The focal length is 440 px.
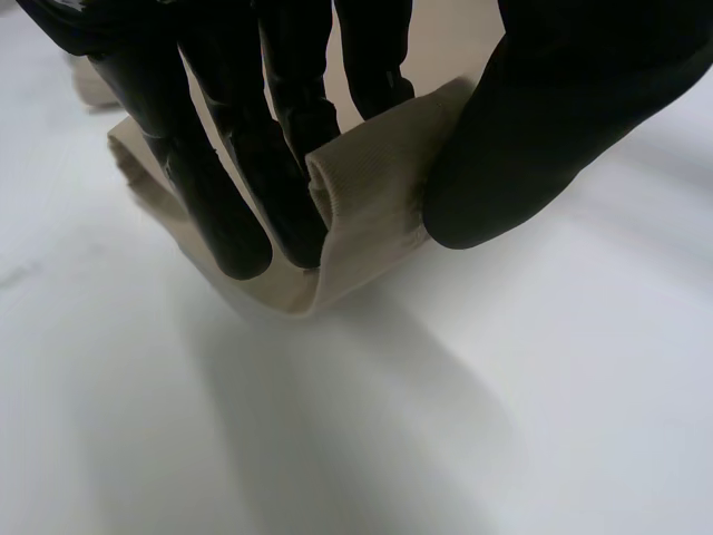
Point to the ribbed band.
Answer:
(373,213)

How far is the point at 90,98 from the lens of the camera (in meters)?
0.49
